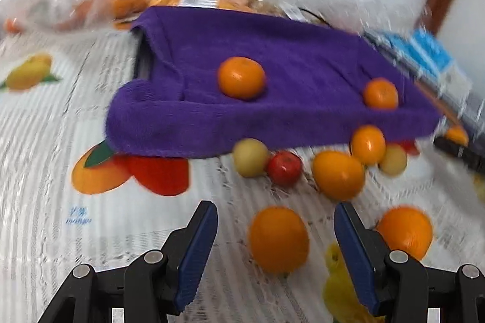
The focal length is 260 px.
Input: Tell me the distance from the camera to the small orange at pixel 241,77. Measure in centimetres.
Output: About 20.5 cm
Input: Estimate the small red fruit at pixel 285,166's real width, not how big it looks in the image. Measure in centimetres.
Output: About 2.3 cm
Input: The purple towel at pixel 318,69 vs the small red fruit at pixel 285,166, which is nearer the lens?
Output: The small red fruit
